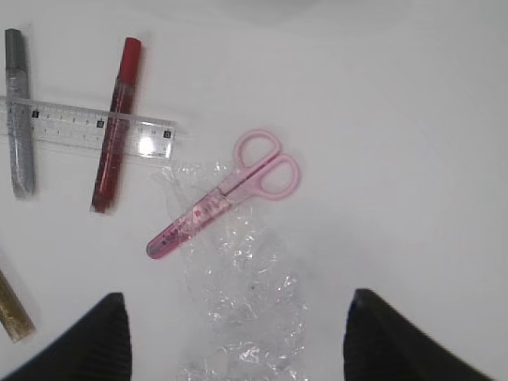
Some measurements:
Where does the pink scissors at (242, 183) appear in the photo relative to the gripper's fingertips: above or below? above
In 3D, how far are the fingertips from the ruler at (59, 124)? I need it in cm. ~26.5 centimeters
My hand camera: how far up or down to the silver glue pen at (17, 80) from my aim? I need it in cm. 1.7 centimeters up
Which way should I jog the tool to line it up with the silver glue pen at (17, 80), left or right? left
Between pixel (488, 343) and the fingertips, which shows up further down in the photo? pixel (488, 343)
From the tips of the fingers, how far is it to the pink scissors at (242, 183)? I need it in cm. ~21.1 centimeters
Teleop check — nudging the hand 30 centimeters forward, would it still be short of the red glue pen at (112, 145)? no
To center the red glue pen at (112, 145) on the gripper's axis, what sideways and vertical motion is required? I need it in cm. 8.3 centimeters to the left, 2.3 centimeters down
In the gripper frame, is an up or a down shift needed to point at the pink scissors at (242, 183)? down
